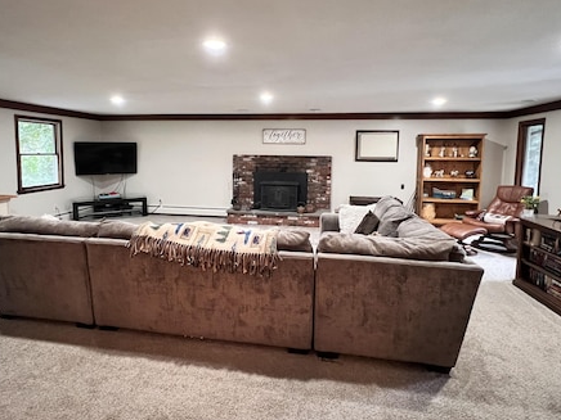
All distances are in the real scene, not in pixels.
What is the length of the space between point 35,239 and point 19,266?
0.95ft

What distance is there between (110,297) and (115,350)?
0.39 meters

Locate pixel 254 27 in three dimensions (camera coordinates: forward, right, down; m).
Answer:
(2.10, -0.18, -1.20)

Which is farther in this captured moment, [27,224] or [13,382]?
[27,224]

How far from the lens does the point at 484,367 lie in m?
2.51

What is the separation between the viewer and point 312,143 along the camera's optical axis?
23.1ft

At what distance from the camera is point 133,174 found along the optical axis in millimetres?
7603

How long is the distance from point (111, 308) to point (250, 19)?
2.39 metres

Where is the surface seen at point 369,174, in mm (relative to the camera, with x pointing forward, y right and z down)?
(7018, 1827, -779)

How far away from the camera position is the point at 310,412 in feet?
6.61

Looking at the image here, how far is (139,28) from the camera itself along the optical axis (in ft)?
6.99

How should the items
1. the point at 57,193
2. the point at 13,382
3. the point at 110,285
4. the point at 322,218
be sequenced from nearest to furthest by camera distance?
the point at 13,382 → the point at 110,285 → the point at 322,218 → the point at 57,193

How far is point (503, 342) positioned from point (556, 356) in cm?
32

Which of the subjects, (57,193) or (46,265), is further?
(57,193)

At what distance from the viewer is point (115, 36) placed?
2277mm

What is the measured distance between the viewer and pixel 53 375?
7.29ft

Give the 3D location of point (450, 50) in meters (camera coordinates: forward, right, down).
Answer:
(2.64, 1.35, -1.28)

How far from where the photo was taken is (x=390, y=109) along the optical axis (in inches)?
244

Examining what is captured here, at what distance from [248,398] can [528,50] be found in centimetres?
324

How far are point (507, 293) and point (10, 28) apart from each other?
5042mm

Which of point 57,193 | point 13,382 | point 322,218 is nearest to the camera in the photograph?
point 13,382

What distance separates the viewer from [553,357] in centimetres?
267

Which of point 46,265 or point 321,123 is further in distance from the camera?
point 321,123
